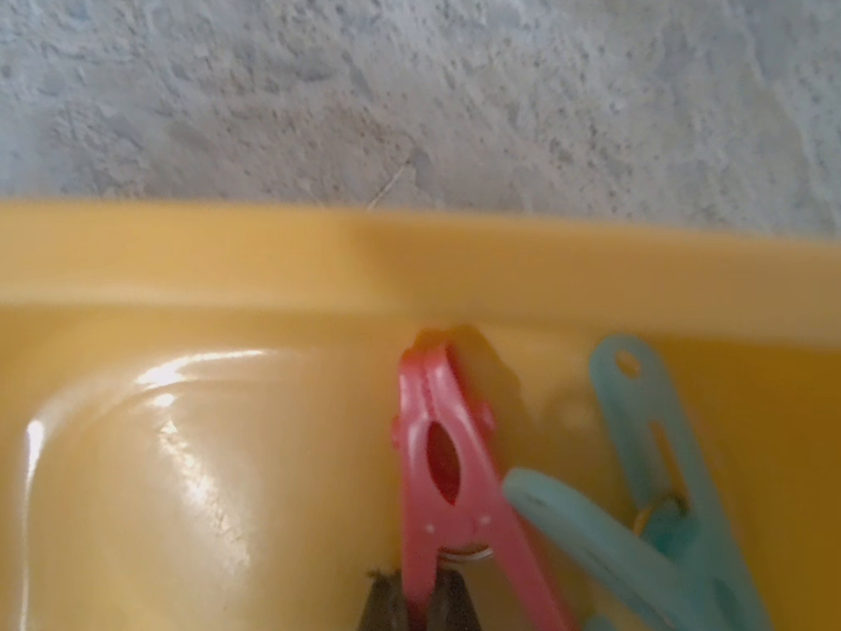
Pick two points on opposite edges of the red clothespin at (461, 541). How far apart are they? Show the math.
True size ≈ 2.0 cm
Edge pixels: (402, 565), (519, 519)
Size in the image = √((519 − 402)² + (565 − 519)²) = 126 px
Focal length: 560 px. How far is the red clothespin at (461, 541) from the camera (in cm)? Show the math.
Depth = focal length × true size ÷ size in the image = 560 × 2.0 ÷ 126 = 8.9 cm
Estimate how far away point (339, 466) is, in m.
0.097
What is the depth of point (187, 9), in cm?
9.4
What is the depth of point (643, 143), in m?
0.096
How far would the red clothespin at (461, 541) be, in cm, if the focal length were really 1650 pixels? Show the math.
Depth = focal length × true size ÷ size in the image = 1650 × 2.0 ÷ 126 = 26.2 cm
